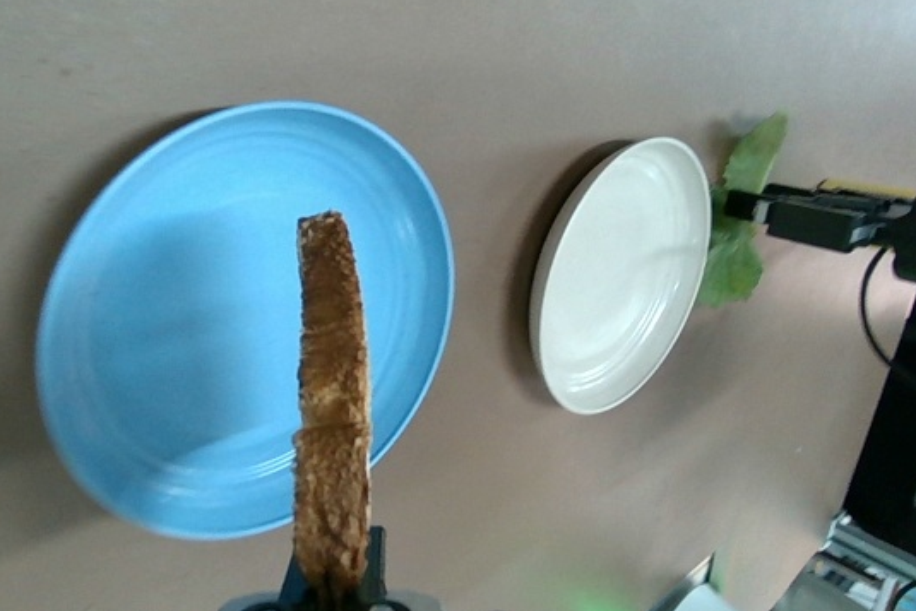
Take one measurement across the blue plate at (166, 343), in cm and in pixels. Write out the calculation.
Physical size ≈ 19.9 cm
Edges: (57, 446), (430, 188)
Size in pixels = sqrt((430 - 57)^2 + (446 - 188)^2) = 454 px
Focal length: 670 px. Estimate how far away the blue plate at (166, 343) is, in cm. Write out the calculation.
Depth = focal length * physical size / size in pixels = 670 * 19.9 / 454 = 29.4 cm
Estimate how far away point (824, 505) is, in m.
1.19
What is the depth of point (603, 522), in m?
0.62
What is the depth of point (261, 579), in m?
0.37
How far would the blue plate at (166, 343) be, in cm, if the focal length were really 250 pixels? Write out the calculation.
Depth = focal length * physical size / size in pixels = 250 * 19.9 / 454 = 11.0 cm
